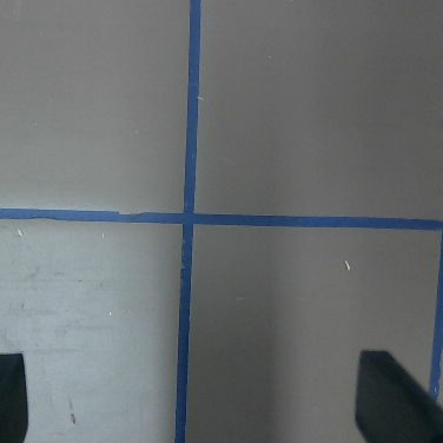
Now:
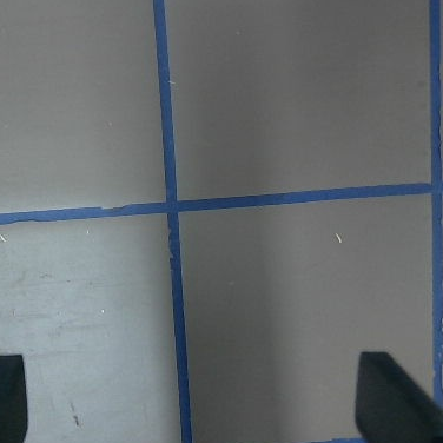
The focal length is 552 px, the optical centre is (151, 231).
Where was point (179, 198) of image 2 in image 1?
[196, 211]
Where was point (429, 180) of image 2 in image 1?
[441, 218]
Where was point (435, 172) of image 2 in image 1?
out of view
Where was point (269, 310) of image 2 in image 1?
[272, 329]
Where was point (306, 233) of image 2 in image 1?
[316, 257]
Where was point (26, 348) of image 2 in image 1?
[32, 342]
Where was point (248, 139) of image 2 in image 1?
[268, 160]
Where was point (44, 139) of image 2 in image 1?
[70, 140]
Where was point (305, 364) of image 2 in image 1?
[303, 385]
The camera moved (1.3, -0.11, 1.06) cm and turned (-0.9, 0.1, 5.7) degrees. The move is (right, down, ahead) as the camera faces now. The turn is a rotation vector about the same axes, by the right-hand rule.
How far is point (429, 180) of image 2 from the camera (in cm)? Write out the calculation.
Match in image 1: (441, 218)
Lens distortion: small
Without the rotation = (441, 218) rotated by (0.9, -0.1, -5.7) degrees = (437, 181)
Shift in x = 437 - 429 = 8 px, too small to triangulate
Estimated depth ≈ 49.7 cm
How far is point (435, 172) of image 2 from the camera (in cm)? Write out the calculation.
Match in image 1: out of view, so can't triangulate
Estimated depth ≈ 49.7 cm
